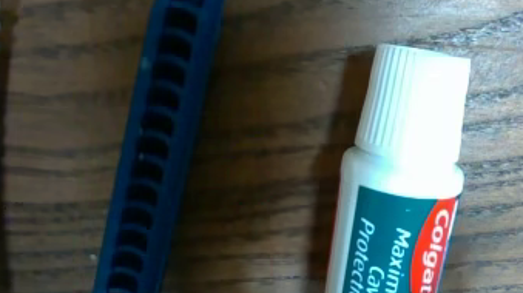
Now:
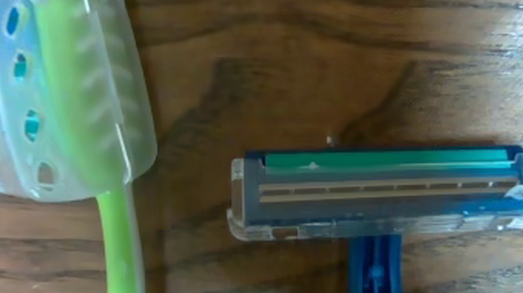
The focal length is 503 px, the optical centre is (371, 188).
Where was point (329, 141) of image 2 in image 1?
out of view
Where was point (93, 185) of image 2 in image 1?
out of view
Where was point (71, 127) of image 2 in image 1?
out of view
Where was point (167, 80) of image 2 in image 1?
out of view
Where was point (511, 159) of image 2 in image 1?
out of view
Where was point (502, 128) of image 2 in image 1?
out of view
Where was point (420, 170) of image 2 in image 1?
out of view
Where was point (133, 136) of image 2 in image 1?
out of view
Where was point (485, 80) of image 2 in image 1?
out of view
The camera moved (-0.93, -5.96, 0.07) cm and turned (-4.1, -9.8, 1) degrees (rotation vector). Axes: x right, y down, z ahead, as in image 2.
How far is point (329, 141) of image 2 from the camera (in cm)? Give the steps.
Match in image 1: out of view, so can't triangulate
Depth by eye ≈ 8.4 cm
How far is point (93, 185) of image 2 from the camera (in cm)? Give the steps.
Match in image 1: out of view, so can't triangulate
Depth by eye ≈ 7.6 cm
